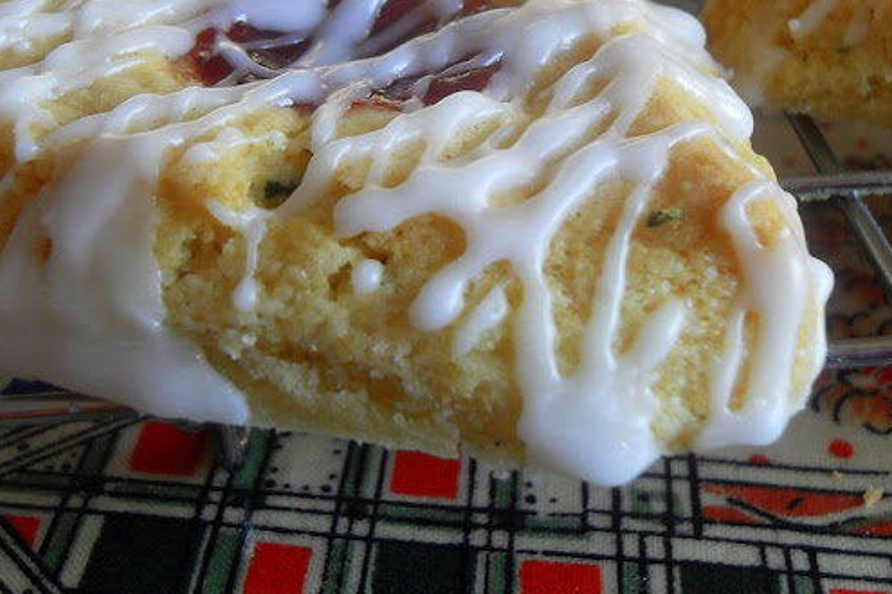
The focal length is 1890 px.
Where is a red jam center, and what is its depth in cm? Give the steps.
Pixel: (384, 35)
Edge pixels: (190, 53), (492, 6)
Apparent span = √((492 - 190)² + (53 - 6)²) = 306 px
Actual span ≈ 3.0 cm
Depth = focal length · actual span / apparent span = 1890 · 3.0 / 306 = 18.5 cm
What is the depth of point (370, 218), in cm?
16.1
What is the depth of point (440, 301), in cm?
15.8
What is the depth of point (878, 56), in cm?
19.1
